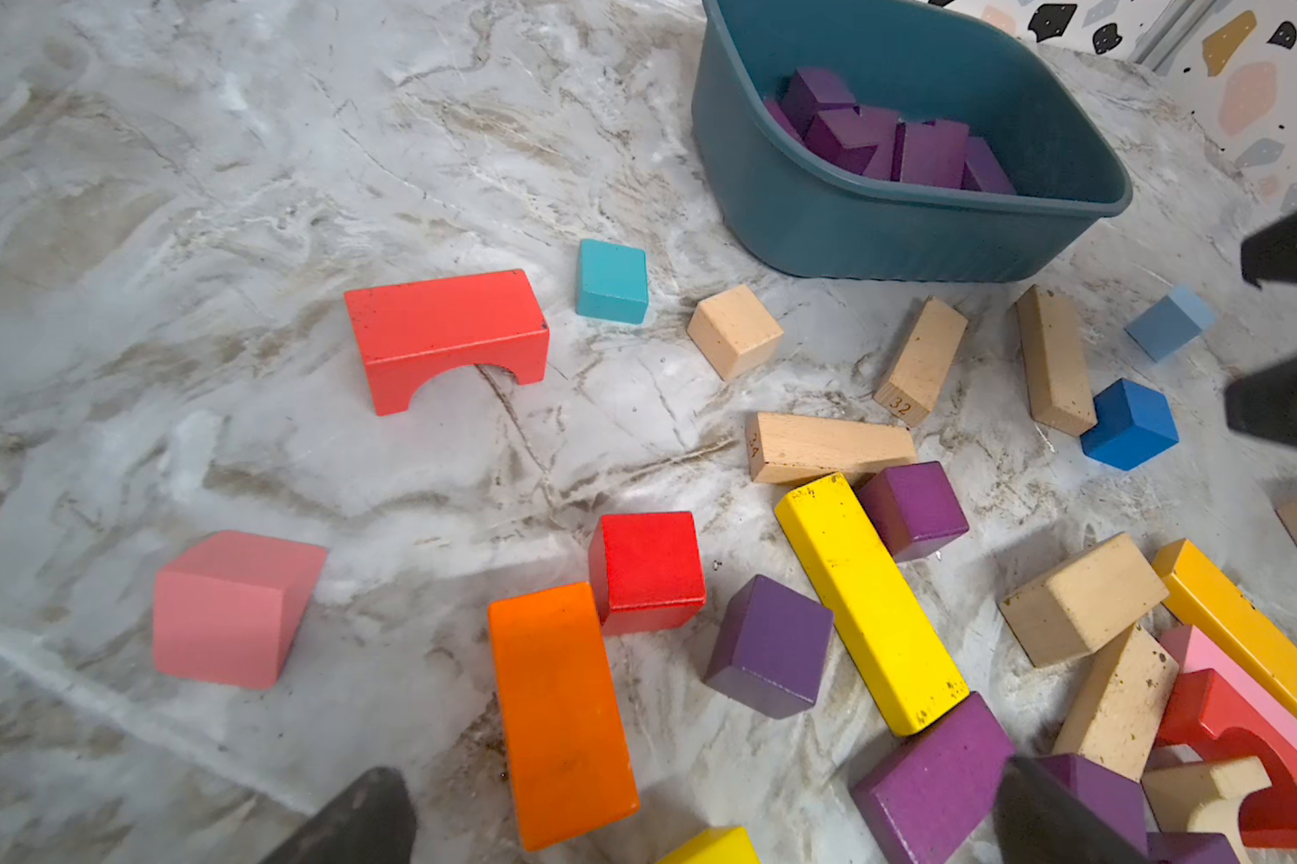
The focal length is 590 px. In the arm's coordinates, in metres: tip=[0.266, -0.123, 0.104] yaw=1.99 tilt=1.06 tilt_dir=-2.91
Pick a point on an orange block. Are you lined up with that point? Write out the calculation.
Orange block: at (555, 713)
Where the gripper would land if it went straight down: (628, 810)
Offset right in the image ≈ -0.020 m
Offset up in the image ≈ 0.020 m
Image right, in the arm's axes = (cos(yaw), sin(yaw)) = (cos(1.99), sin(1.99)) = (-0.407, 0.913)
Image up, in the arm's axes = (-sin(yaw), cos(yaw)) = (-0.913, -0.407)
Move = offset right * image right + offset up * image up = -0.020 * (-0.407, 0.913) + 0.020 * (-0.913, -0.407) = (-0.010, -0.026) m
Target = tip + move = (0.266, -0.123) + (-0.010, -0.026) = (0.256, -0.149) m
Distance to move = sqrt((-0.010)^2 + (-0.026)^2) = 0.028 m
Lined up (within 0.02 m)? 0.028 >= 0.02, so no
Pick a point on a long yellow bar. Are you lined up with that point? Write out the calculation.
Long yellow bar: at (868, 607)
Where the gripper would land if it went straight down: (628, 810)
Offset right in the image ≈ 0.086 m
Offset up in the image ≈ 0.060 m
Image right, in the arm's axes = (cos(yaw), sin(yaw)) = (cos(1.99), sin(1.99)) = (-0.407, 0.913)
Image up, in the arm's axes = (-sin(yaw), cos(yaw)) = (-0.913, -0.407)
Move = offset right * image right + offset up * image up = 0.086 * (-0.407, 0.913) + 0.060 * (-0.913, -0.407) = (-0.090, 0.054) m
Target = tip + move = (0.266, -0.123) + (-0.090, 0.054) = (0.176, -0.069) m
Distance to move = sqrt((-0.090)^2 + 0.054^2) = 0.105 m
Lined up (within 0.02 m)? 0.105 >= 0.02, so no
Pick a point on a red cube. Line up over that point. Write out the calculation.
Red cube: at (647, 569)
Where the gripper would land if it went straight down: (628, 810)
Offset right in the image ≈ 0.002 m
Offset up in the image ≈ 0.059 m
Image right, in the arm's axes = (cos(yaw), sin(yaw)) = (cos(1.99), sin(1.99)) = (-0.407, 0.913)
Image up, in the arm's axes = (-sin(yaw), cos(yaw)) = (-0.913, -0.407)
Move = offset right * image right + offset up * image up = 0.002 * (-0.407, 0.913) + 0.059 * (-0.913, -0.407) = (-0.055, -0.022) m
Target = tip + move = (0.266, -0.123) + (-0.055, -0.022) = (0.211, -0.145) m
Distance to move = sqrt((-0.055)^2 + (-0.022)^2) = 0.059 m
Lined up already (within 0.02 m)? 0.059 >= 0.02, so no
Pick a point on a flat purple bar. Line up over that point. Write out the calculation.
Flat purple bar: at (932, 787)
Where the gripper would land if it went straight down: (628, 810)
Offset right in the image ≈ 0.102 m
Offset up in the image ≈ 0.007 m
Image right, in the arm's axes = (cos(yaw), sin(yaw)) = (cos(1.99), sin(1.99)) = (-0.407, 0.913)
Image up, in the arm's axes = (-sin(yaw), cos(yaw)) = (-0.913, -0.407)
Move = offset right * image right + offset up * image up = 0.102 * (-0.407, 0.913) + 0.007 * (-0.913, -0.407) = (-0.048, 0.090) m
Target = tip + move = (0.266, -0.123) + (-0.048, 0.090) = (0.218, -0.033) m
Distance to move = sqrt((-0.048)^2 + 0.090^2) = 0.102 m
Lined up already (within 0.02 m)? 0.102 >= 0.02, so no
